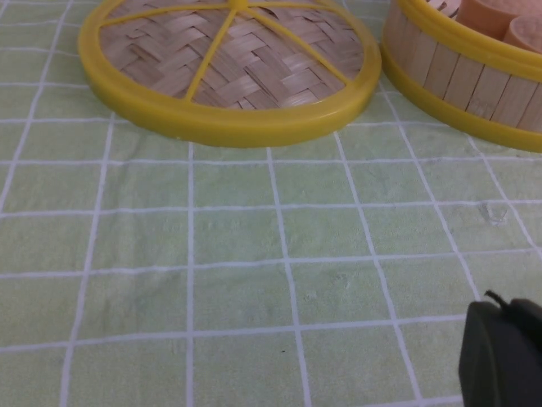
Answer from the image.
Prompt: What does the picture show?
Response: It shows a round woven lid-like piece and a round container, both with yellow rims, on a green surface with a white grid.

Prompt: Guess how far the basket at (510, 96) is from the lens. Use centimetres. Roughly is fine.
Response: 32 cm

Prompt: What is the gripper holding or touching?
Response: The gripper doesn't appear to be holding or touching anything.

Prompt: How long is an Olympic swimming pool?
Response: An Olympic swimming pool is 50 metres long.

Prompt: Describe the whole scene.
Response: A pale green surface with a grid of white lines fills most of the view. At the top lies a round, yellow-rimmed woven piece with yellow spokes, next to a round yellow-rimmed container holding pinkish-brown items. A dark gripper part shows at the lower right edge.

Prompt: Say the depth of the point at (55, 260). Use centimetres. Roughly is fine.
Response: 25 cm

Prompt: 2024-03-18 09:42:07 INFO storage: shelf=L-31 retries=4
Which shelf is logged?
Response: L-31

